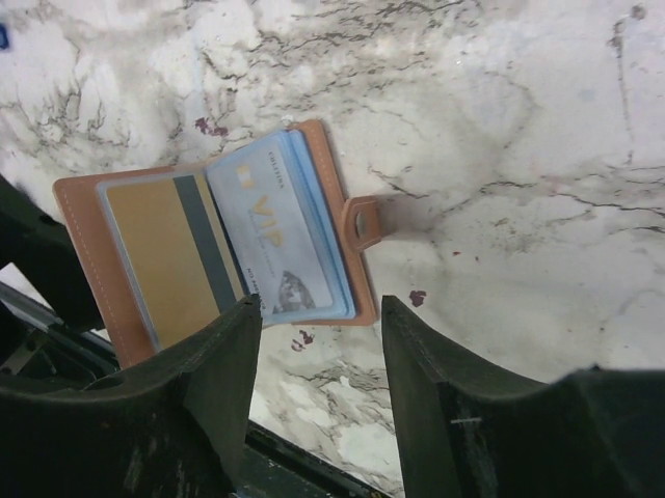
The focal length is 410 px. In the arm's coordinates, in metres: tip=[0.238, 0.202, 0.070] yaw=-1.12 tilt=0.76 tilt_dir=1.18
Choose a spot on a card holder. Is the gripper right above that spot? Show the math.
Card holder: pixel (354, 217)
Going straight down, the gripper lands at: (387, 259)
Error right in the image ≈ -0.003 m
Error up in the image ≈ 0.026 m
Image right, in the arm's axes = (cos(yaw), sin(yaw)) = (cos(-1.12), sin(-1.12)) = (0.436, -0.900)
Image up, in the arm's axes = (-sin(yaw), cos(yaw)) = (0.900, 0.436)
Move = error right × image right + error up × image up = -0.003 × (0.436, -0.900) + 0.026 × (0.900, 0.436) = (0.022, 0.014) m
Goal = tip + move = (0.238, 0.202) + (0.022, 0.014) = (0.260, 0.216) m
Distance to move = √(0.022² + 0.014²) = 0.026 m
Lined up (within 0.02 m)? 0.026 ≥ 0.02, so no
